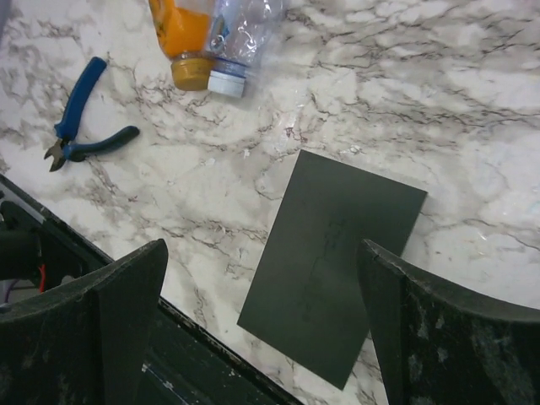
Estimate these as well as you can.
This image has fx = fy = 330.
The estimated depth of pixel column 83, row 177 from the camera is 41 centimetres.
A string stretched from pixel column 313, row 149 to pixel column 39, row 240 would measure 38 centimetres.
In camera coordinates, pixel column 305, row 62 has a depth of 29 centimetres.
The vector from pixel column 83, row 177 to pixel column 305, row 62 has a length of 31 centimetres.
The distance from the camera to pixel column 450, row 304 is 7 centimetres.
